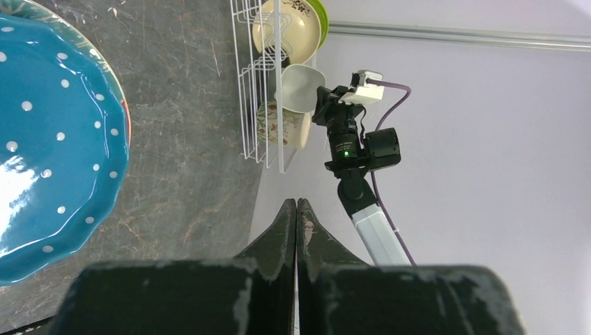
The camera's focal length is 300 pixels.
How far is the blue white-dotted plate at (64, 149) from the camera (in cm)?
25.9
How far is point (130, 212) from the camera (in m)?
0.395
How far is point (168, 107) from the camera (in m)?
0.436
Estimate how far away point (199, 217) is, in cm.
57.2
